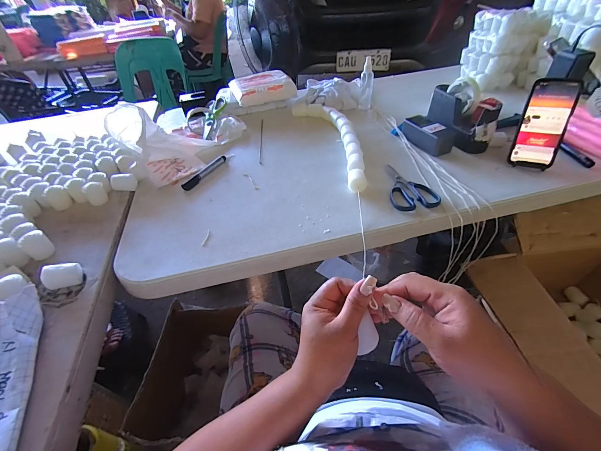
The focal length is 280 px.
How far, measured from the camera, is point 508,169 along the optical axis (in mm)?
626

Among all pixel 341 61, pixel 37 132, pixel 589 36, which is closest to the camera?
pixel 589 36

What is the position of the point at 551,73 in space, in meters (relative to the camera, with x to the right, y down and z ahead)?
(0.603, -0.365, 0.676)

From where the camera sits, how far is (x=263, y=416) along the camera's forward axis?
0.26 meters

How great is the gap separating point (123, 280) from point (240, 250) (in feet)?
0.65

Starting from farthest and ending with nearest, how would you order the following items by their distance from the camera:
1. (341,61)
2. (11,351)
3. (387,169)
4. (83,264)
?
(341,61) > (387,169) > (83,264) > (11,351)

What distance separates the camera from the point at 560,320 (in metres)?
0.55

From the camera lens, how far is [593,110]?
608mm

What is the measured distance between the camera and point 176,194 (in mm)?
634

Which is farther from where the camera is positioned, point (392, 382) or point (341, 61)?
point (341, 61)

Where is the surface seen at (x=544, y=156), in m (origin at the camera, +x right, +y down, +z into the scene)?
(0.507, -0.144, 0.585)

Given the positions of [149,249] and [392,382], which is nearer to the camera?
[392,382]

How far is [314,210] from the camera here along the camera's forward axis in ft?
1.85

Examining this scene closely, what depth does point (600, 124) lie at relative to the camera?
60.5 centimetres

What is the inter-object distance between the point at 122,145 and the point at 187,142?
0.518 ft

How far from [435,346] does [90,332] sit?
457mm

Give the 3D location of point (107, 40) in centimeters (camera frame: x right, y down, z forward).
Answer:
(-132.9, -127.7, 194.1)

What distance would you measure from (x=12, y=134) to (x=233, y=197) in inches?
29.31

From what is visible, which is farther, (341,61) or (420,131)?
(341,61)

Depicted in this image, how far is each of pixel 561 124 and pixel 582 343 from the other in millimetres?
420

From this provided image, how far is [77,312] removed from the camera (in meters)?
0.42

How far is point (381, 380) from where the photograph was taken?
37.9 centimetres

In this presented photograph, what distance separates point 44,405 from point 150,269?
0.21 m
